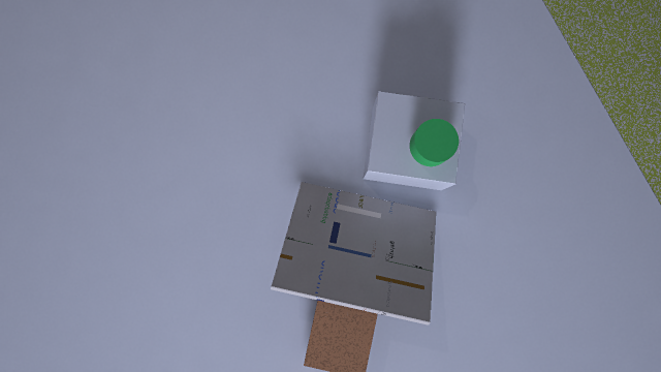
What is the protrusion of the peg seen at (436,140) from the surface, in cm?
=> 2.1 cm.
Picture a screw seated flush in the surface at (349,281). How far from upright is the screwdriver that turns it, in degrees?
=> 31 deg.
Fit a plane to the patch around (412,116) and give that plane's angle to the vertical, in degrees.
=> 90 deg.
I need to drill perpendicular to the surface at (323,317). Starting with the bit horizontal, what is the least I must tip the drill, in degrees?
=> 90 deg.
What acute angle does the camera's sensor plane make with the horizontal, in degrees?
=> 6 deg.
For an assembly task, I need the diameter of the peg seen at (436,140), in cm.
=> 3.1 cm.
